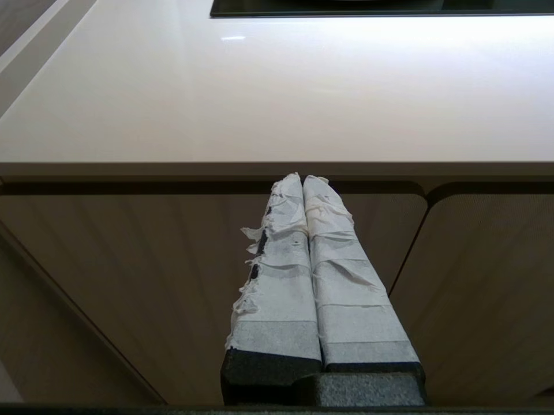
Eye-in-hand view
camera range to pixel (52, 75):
257 mm
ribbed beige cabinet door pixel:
(132, 277)
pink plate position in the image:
pink plate not visible
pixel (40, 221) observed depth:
234 mm
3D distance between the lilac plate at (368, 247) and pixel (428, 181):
not found
